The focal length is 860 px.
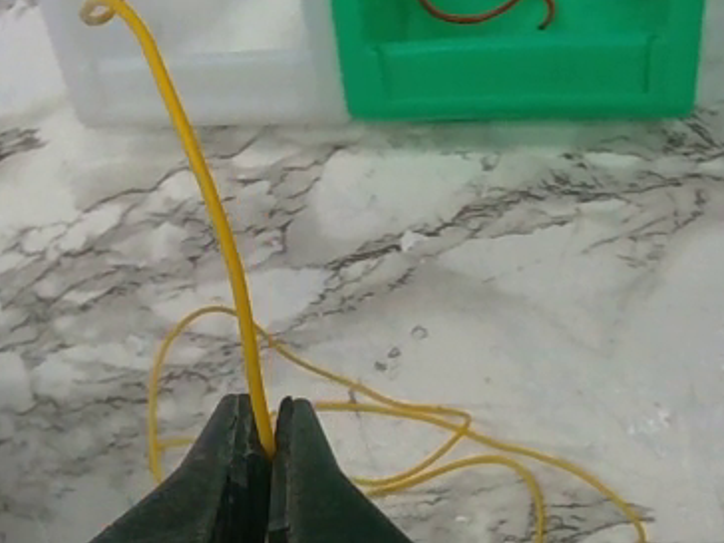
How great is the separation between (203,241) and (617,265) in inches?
6.54

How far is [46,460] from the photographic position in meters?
0.354

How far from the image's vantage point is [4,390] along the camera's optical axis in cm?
37.0

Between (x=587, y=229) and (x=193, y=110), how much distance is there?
6.33 inches

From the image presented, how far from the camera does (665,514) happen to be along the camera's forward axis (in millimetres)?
285

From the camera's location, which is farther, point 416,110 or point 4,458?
point 4,458

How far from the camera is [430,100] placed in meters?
0.319

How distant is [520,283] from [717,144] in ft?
0.278

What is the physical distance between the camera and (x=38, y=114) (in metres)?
0.411

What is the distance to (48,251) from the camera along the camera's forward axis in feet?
1.264

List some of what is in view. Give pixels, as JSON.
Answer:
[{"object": "yellow cable", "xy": [213, 201]}]

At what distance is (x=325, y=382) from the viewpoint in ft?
1.084

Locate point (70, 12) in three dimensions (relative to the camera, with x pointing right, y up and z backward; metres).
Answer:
(-0.117, 0.103, -0.340)

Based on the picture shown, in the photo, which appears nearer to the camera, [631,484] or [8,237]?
[631,484]

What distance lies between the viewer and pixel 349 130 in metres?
0.360

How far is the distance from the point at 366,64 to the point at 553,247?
0.095 m

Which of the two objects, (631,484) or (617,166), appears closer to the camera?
(631,484)

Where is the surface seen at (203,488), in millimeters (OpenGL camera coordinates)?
(-18, -25, -97)
